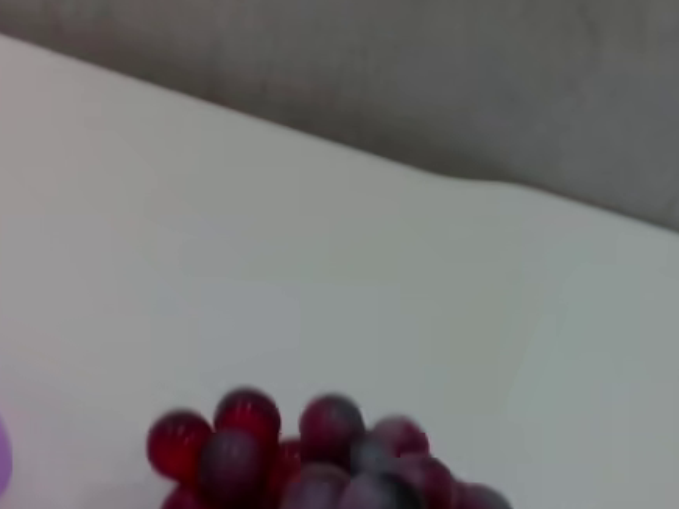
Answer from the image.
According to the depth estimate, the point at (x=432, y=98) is 54.2 cm from the camera.
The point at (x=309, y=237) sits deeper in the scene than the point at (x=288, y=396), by 10.8 cm.
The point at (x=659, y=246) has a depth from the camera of 52.1 cm.
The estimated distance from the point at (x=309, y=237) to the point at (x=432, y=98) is 14.4 cm.
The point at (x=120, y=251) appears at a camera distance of 39.5 cm.
